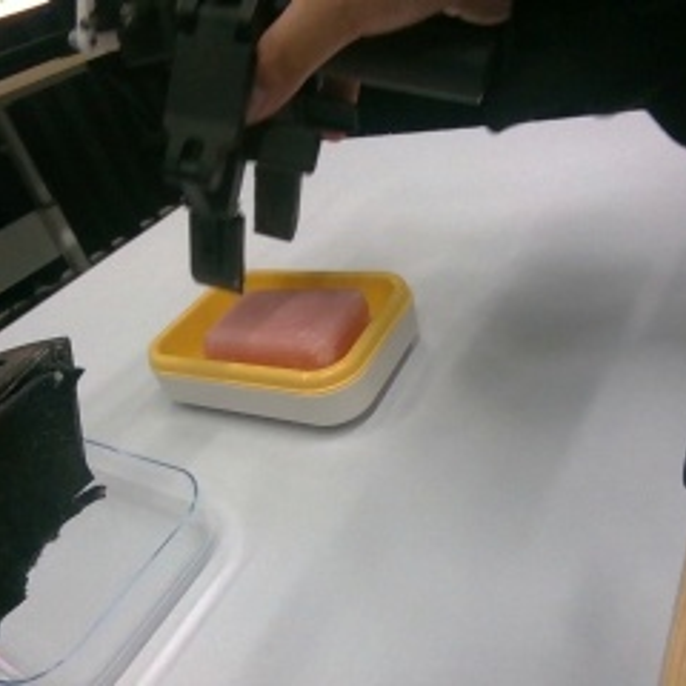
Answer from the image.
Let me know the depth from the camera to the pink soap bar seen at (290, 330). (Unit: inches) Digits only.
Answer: 11.9
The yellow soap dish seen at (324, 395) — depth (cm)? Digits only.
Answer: 27.9
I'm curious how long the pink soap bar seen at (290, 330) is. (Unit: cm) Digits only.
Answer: 7.9
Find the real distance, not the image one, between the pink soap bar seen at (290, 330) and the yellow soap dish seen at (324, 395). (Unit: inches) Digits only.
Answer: 1.6
